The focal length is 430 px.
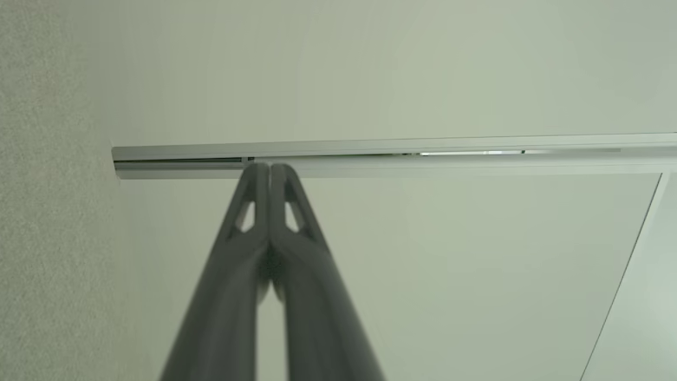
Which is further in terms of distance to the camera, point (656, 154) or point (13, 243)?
point (656, 154)

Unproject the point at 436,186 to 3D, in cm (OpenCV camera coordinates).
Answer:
(18.0, -1.1, 82.2)

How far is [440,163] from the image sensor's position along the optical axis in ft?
2.619

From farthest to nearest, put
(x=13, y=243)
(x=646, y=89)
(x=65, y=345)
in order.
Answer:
(x=646, y=89) > (x=65, y=345) > (x=13, y=243)

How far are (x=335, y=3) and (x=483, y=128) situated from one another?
13.24 inches

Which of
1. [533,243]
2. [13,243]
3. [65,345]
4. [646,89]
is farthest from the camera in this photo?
[533,243]

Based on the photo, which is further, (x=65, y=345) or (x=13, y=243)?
(x=65, y=345)

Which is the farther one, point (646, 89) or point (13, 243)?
point (646, 89)

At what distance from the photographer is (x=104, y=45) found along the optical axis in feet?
1.954

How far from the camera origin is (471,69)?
70.6 cm

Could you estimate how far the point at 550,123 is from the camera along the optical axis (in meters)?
0.775

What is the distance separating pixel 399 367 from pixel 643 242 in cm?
57.8

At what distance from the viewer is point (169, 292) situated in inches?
33.89

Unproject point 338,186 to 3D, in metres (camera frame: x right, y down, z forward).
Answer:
(0.000, -0.010, 0.795)

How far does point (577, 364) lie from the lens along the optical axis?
1.118 metres

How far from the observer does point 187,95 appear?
2.158ft

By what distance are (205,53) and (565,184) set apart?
2.300 feet

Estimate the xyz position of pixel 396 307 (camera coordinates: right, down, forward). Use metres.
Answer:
(0.122, 0.247, 0.966)

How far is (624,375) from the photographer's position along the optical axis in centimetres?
115.4

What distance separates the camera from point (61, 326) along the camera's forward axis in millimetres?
284

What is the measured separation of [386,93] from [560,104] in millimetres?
300

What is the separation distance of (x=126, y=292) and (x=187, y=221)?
37.3 cm

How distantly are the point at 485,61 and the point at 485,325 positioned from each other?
0.605 metres
